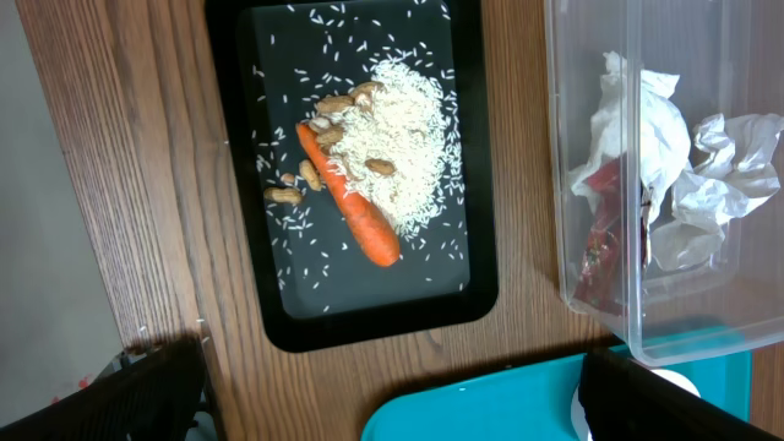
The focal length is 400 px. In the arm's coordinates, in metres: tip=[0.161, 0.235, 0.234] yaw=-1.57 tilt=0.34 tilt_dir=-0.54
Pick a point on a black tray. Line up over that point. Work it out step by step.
Black tray: at (371, 301)
Where the gripper would land: (340, 215)
Error right in the picture ≈ 0.026 m
Error up in the picture ≈ -0.076 m
Picture right, in the arm's axes = (cos(yaw), sin(yaw)) = (cos(-1.57), sin(-1.57)) = (0.001, -1.000)
Picture up, in the arm's axes = (-sin(yaw), cos(yaw)) = (1.000, 0.001)
Move = error right × picture right + error up × picture up = 0.026 × (0.001, -1.000) + (-0.076) × (1.000, 0.001) = (-0.076, -0.026) m
New position = tip + move = (0.161, 0.235) + (-0.076, -0.026) = (0.085, 0.209) m
Distance to move = √((-0.076)² + (-0.026)²) = 0.080 m
Lined up before moving (within 0.02 m)? 0.080 ≥ 0.02, so no
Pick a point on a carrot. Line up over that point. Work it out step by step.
Carrot: at (374, 234)
Where the gripper would land: (340, 215)
Error right in the picture ≈ 0.025 m
Error up in the picture ≈ -0.012 m
Picture right, in the arm's axes = (cos(yaw), sin(yaw)) = (cos(-1.57), sin(-1.57)) = (0.001, -1.000)
Picture up, in the arm's axes = (-sin(yaw), cos(yaw)) = (1.000, 0.001)
Move = error right × picture right + error up × picture up = 0.025 × (0.001, -1.000) + (-0.012) × (1.000, 0.001) = (-0.012, -0.025) m
New position = tip + move = (0.161, 0.235) + (-0.012, -0.025) = (0.149, 0.210) m
Distance to move = √((-0.012)² + (-0.025)²) = 0.028 m
Lined up before moving (within 0.02 m)? 0.028 ≥ 0.02, so no
